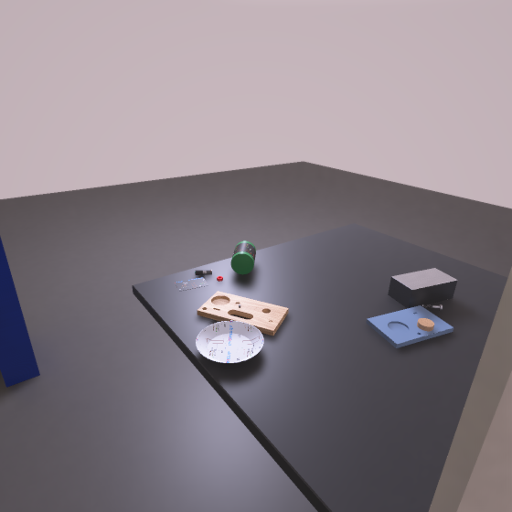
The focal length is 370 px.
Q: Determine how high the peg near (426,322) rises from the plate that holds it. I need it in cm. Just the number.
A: 1.2
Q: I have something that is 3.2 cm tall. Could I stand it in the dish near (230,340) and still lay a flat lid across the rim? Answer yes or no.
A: no
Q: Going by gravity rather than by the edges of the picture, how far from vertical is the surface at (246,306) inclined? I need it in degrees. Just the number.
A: 90
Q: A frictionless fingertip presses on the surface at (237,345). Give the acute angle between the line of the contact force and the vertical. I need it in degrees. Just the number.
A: 0
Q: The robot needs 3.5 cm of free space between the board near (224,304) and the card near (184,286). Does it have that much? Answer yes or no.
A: yes
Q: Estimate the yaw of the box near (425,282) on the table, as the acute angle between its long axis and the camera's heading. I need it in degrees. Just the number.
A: 68
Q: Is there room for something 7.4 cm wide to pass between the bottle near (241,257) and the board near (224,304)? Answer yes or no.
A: yes
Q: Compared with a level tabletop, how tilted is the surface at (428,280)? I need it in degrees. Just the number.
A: 0
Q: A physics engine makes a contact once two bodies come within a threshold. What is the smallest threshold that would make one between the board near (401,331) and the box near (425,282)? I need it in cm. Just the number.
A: 1.0
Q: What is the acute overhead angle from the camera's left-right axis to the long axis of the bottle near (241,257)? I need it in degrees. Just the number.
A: 86
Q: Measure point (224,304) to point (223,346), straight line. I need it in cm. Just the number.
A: 17.1
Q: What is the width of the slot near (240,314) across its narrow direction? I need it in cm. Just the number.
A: 2.6
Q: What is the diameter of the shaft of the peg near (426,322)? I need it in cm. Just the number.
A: 3.6
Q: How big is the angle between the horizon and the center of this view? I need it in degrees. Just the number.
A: 24
